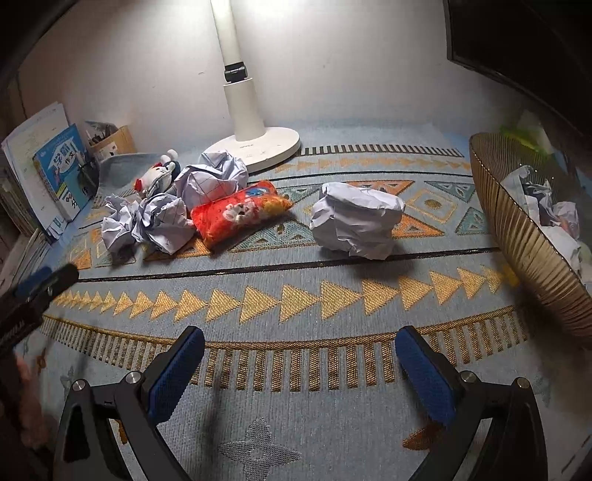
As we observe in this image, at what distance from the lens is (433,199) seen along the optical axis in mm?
200

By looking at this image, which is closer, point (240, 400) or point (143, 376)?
point (143, 376)

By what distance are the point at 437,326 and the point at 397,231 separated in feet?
0.284

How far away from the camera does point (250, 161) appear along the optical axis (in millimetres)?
259

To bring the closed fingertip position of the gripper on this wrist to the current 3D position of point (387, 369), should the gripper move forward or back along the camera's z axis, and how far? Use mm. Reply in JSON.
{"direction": "back", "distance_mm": 18}

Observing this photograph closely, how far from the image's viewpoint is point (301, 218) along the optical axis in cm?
20.0

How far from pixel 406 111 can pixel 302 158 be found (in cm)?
24.5

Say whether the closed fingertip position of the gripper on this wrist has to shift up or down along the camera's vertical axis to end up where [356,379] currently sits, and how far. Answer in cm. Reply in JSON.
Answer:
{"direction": "down", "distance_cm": 2.7}

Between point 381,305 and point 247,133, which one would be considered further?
point 247,133

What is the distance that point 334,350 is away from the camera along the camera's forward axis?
0.124 meters

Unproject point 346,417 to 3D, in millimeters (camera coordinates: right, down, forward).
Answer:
(25, 81, 98)

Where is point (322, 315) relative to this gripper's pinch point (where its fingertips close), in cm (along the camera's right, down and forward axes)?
(1.4, -0.4, 1.0)

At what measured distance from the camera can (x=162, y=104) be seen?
0.997 feet

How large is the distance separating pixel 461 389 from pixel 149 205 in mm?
245

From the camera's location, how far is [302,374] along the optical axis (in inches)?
4.59

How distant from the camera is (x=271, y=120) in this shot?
0.350 metres

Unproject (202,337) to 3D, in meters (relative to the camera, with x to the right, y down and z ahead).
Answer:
(-0.052, 0.040, 0.110)

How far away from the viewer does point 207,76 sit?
27.8 cm

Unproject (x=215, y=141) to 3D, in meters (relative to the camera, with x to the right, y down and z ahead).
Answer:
(-0.161, -0.234, 0.375)

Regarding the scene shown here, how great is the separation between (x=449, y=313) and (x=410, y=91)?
39.2cm

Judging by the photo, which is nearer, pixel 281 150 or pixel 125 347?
pixel 125 347

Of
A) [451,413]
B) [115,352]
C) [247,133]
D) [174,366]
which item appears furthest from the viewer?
[247,133]

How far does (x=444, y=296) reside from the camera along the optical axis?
0.436 feet

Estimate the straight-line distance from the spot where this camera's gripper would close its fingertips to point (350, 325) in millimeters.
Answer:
31

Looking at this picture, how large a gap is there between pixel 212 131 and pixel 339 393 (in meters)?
0.450

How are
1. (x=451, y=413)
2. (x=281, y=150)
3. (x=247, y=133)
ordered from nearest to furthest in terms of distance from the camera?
(x=451, y=413) → (x=281, y=150) → (x=247, y=133)

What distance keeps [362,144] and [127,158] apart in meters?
0.433
